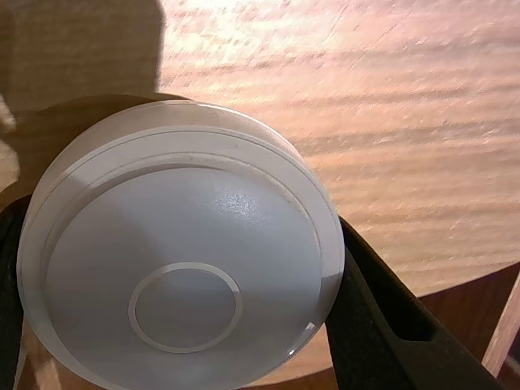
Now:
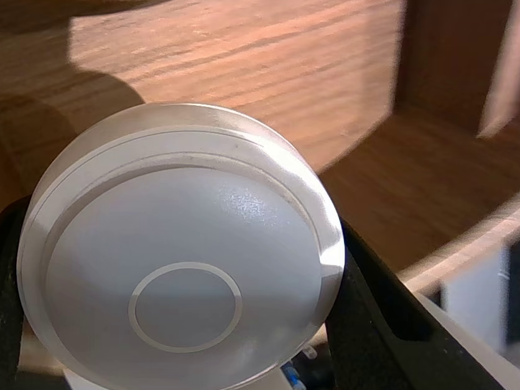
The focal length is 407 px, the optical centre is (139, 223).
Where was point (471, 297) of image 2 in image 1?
out of view
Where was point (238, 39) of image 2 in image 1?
hidden
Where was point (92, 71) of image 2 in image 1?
hidden
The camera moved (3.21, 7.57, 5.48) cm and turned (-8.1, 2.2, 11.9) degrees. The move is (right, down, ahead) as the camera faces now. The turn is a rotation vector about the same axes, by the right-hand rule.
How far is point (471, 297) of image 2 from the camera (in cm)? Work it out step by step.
In image 1: out of view, so can't triangulate
Depth by eye ≈ 34.6 cm
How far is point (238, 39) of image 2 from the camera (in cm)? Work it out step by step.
In image 1: hidden, so can't triangulate
Depth by eye ≈ 22.9 cm
